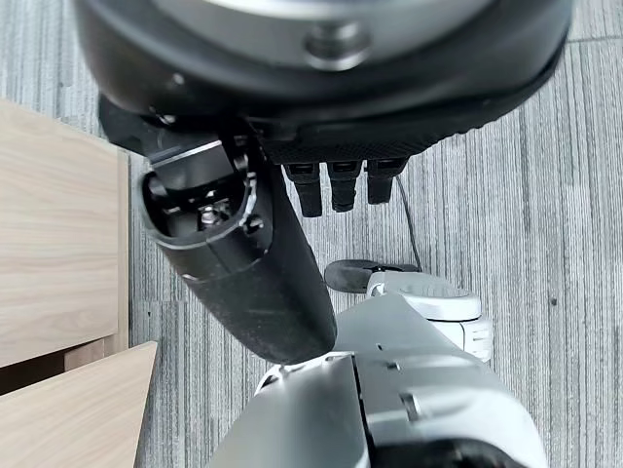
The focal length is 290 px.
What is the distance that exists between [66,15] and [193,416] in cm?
102.6

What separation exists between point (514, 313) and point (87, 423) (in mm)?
803

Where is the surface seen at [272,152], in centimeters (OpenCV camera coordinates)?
(-0.9, -2.1, 6.7)

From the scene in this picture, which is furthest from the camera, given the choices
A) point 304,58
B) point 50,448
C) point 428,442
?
point 50,448

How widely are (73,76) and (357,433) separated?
99.1cm

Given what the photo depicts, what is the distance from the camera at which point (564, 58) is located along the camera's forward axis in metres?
0.527

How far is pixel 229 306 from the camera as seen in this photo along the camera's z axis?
0.226 ft

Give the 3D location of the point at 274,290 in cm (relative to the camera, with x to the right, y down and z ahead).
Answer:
(-0.8, 1.1, 6.8)

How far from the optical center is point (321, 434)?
97 mm

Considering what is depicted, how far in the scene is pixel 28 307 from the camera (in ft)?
1.590

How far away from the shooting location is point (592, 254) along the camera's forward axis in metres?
0.520

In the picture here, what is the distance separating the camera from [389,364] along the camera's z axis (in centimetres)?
12.7

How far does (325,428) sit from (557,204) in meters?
0.629

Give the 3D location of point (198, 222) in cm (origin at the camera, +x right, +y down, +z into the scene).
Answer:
(-2.3, -0.4, 6.0)

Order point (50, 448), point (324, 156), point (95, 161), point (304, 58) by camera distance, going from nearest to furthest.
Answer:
point (304, 58)
point (324, 156)
point (50, 448)
point (95, 161)

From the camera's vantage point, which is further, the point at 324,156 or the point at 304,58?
the point at 324,156

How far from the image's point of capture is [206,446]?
66.2 centimetres

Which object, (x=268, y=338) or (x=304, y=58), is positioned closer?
(x=304, y=58)

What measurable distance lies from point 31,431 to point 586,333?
921 mm

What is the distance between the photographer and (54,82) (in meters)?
0.741

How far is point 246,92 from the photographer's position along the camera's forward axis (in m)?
0.047

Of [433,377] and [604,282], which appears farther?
[604,282]

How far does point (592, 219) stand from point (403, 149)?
0.653 meters
